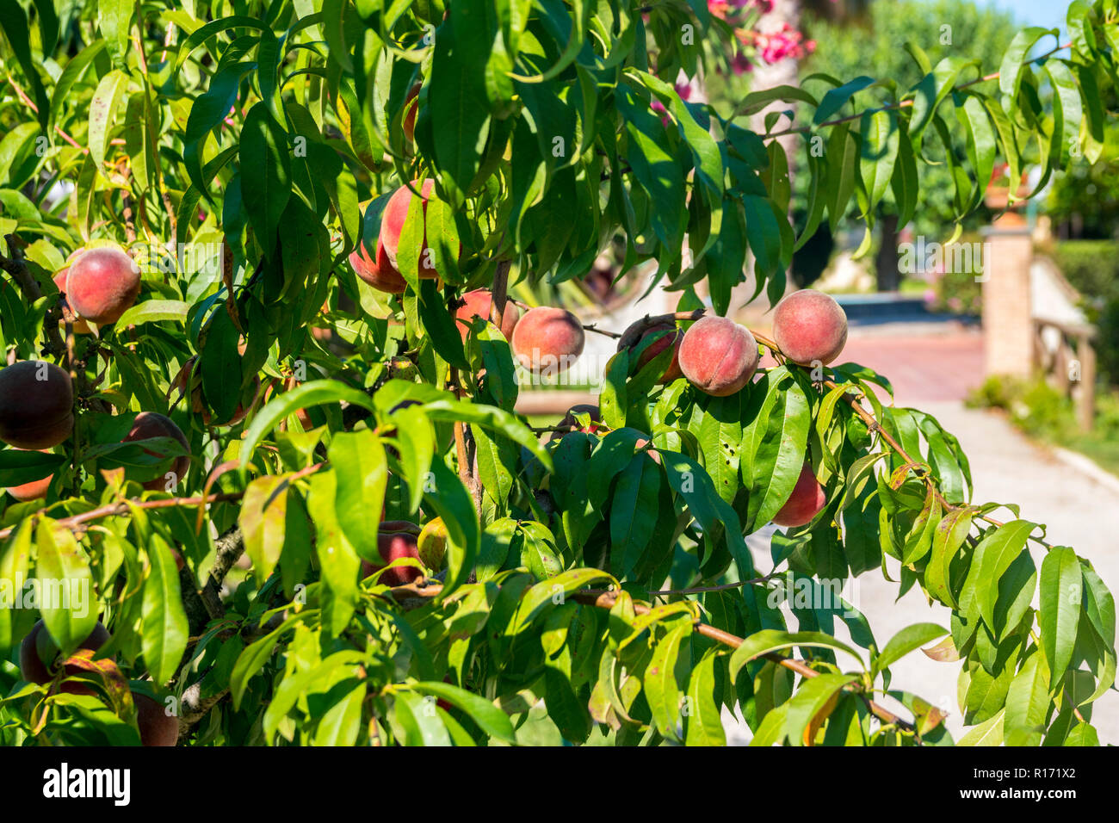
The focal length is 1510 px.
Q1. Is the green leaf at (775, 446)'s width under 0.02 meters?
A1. no

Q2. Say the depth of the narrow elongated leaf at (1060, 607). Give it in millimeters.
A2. 1115 millimeters

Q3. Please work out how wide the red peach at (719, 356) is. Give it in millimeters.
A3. 65 millimeters

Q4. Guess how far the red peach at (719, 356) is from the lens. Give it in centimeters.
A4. 128.2 centimeters

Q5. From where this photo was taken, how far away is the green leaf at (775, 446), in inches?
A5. 49.6 inches

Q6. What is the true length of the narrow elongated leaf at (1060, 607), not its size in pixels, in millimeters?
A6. 96 millimeters

